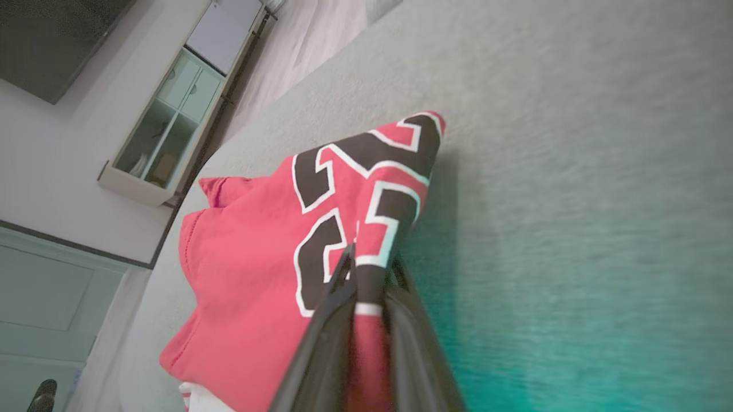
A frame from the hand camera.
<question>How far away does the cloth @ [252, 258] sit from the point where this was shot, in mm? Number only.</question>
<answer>155</answer>
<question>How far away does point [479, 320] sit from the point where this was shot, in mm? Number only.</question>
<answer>102</answer>
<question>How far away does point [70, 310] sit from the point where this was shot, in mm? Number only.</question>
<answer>2199</answer>
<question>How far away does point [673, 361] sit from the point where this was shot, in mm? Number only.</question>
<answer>68</answer>
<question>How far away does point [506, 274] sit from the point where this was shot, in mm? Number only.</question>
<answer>101</answer>
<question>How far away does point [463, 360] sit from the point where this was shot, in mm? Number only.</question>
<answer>101</answer>
